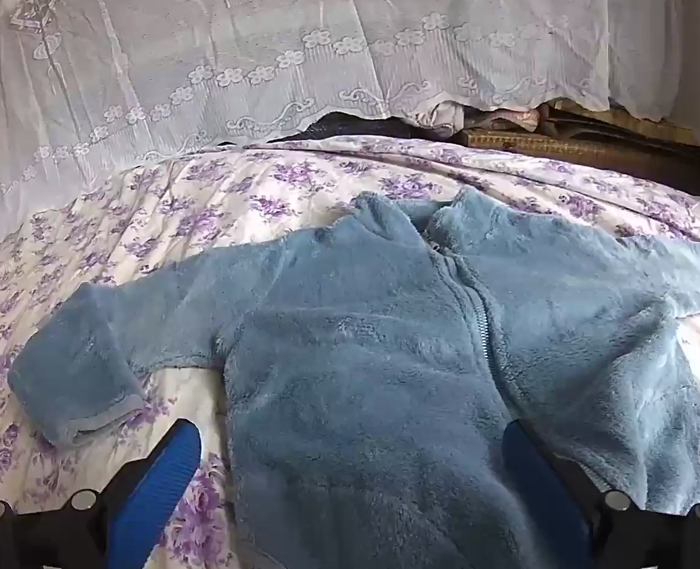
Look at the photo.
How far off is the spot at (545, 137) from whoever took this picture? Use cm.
Somewhere near 63.5 cm.
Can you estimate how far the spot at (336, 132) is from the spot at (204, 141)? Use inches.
Looks like 10.7 in.
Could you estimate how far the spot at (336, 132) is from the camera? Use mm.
I'd estimate 687 mm.
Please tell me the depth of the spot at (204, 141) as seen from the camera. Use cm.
About 68.5 cm.
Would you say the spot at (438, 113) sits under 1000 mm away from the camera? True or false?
True.
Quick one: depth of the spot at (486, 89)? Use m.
Roughly 0.585 m.
